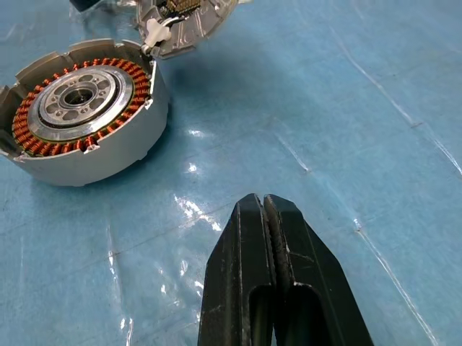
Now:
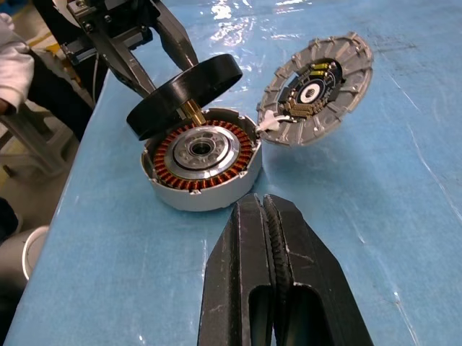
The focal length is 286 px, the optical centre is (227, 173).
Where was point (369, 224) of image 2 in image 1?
[310, 146]
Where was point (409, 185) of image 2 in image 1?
[345, 92]
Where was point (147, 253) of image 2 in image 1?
[25, 258]
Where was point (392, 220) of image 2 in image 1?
[334, 136]
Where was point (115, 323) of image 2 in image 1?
out of view
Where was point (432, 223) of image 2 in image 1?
[378, 129]
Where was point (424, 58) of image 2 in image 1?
out of view
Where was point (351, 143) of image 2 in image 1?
[271, 60]
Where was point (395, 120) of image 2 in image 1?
[316, 25]
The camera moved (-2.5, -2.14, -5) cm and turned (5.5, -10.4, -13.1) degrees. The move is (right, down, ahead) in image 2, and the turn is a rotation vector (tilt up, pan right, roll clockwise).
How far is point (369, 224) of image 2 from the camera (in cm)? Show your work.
Match in image 1: (310, 146)
Lens distortion: small
Corrected for the turn = (310, 146) rotated by (-5.5, 10.4, 13.1) degrees = (371, 200)
Parallax in y = 200 - 224 = -24 px
Pixels from centre = 200 - 173 = 27 px
Depth = (focal length * move down - pixels from centre * move ahead) / parallax = (286 * (-2.14) - 27 * (-5)) / (-24) = (-612.04 - (-135)) / (-24) = -477.04 / (-24) = 19.9 cm
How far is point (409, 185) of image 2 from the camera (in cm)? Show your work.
Match in image 1: (345, 92)
Lens distortion: small
Corrected for the turn = (345, 92) rotated by (-5.5, 10.4, 13.1) degrees = (422, 151)
Parallax in y = 151 - 185 = -34 px
Pixels from centre = 151 - 173 = -22 px
Depth = (focal length * move down - pixels from centre * move ahead) / parallax = (286 * (-2.14) - (-22) * (-5)) / (-34) = (-612.04 - 110) / (-34) = -722.04 / (-34) = 21.2 cm
